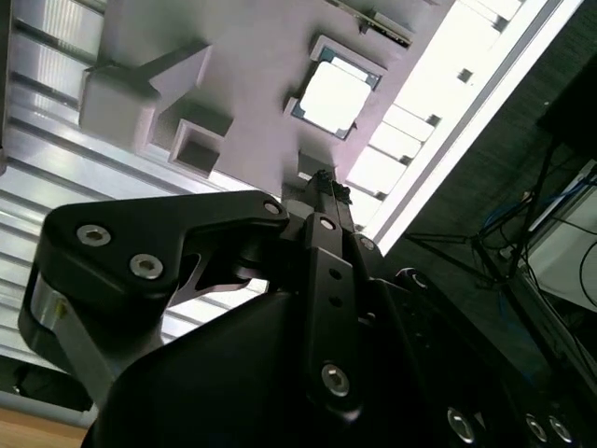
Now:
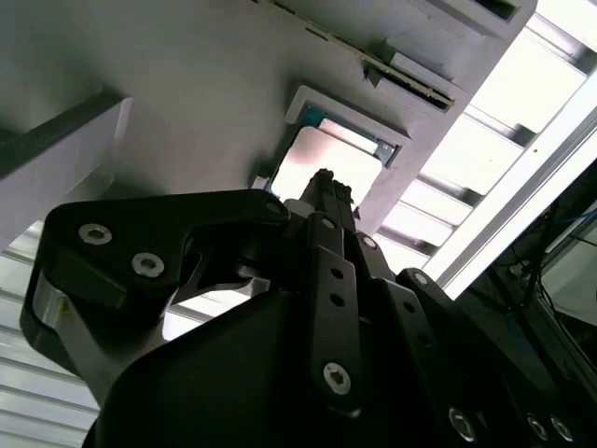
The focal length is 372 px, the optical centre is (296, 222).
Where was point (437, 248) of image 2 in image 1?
[411, 159]
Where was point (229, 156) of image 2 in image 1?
[271, 86]
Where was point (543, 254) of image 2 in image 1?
[528, 234]
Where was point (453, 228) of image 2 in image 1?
[422, 143]
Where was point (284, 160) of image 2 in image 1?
[307, 86]
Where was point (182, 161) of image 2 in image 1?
[240, 90]
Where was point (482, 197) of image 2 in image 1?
[440, 119]
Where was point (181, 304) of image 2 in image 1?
hidden
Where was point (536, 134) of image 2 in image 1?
[472, 73]
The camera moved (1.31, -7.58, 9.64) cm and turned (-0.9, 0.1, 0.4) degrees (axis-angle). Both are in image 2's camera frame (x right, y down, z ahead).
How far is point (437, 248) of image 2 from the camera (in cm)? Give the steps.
Match in image 1: (411, 159)
Lens distortion: small
Corrected for the turn = (411, 159) rotated by (0.9, -0.1, -0.4) degrees = (410, 152)
Parallax in y = 152 - 248 = -96 px
Pixels from centre = 152 - 222 = -70 px
Depth = (focal length * move down - pixels from centre * move ahead) / parallax = (372 * (-7.58) - (-70) * 9.64) / (-96) = (-2819.76 - (-674.8)) / (-96) = -2144.96 / (-96) = 22.3 cm
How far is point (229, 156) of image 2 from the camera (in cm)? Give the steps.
Match in image 1: (271, 86)
Lens distortion: small
Corrected for the turn = (271, 86) rotated by (0.9, -0.1, -0.4) degrees = (269, 80)
Parallax in y = 80 - 156 = -76 px
Pixels from centre = 80 - 222 = -142 px
Depth = (focal length * move down - pixels from centre * move ahead) / parallax = (372 * (-7.58) - (-142) * 9.64) / (-76) = (-2819.76 - (-1368.88)) / (-76) = -1450.88 / (-76) = 19.1 cm
